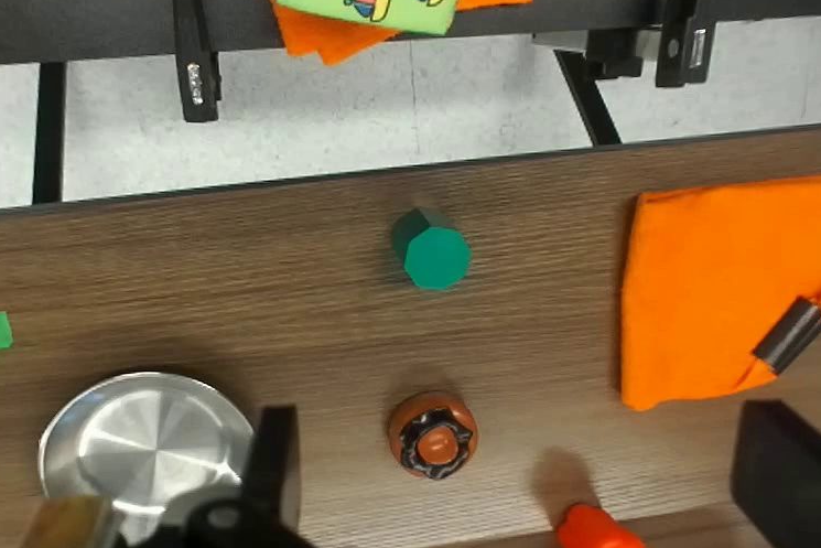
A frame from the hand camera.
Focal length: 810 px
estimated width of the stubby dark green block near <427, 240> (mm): 38
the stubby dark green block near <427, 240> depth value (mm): 470
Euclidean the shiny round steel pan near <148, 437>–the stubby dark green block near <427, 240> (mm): 221
